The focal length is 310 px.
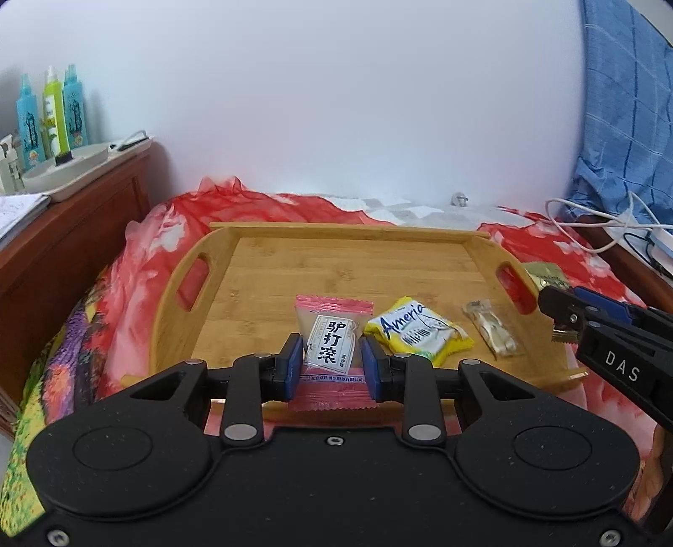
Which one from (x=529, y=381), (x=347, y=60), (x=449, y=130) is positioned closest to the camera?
(x=529, y=381)

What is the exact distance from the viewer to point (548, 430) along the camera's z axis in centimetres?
5.1

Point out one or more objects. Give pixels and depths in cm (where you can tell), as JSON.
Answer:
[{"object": "wooden nightstand", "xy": [72, 223], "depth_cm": 30.6}, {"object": "pink-edged snack packet", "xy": [332, 337], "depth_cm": 14.9}, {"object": "bamboo tray", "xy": [337, 269], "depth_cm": 34.6}, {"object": "small clear packet", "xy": [490, 326]}]

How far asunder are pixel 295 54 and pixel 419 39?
23.3cm

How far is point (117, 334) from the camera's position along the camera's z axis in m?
0.251

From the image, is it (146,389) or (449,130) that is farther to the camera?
(449,130)

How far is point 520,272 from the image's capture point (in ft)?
1.007

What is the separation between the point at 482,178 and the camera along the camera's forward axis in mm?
622

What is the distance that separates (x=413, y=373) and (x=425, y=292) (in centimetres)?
24.1

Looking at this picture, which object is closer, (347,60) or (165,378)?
(165,378)

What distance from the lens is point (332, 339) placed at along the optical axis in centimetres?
14.8

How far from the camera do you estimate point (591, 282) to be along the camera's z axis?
0.376m

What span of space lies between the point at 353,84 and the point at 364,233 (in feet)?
1.037

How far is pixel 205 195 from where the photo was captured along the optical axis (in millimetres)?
548

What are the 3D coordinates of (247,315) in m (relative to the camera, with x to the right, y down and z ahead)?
(-0.080, 0.046, 0.280)

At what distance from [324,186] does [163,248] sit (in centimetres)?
34.6

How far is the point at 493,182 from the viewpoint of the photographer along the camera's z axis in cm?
62.6

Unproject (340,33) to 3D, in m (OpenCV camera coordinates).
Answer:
(0.010, -0.421, 0.456)
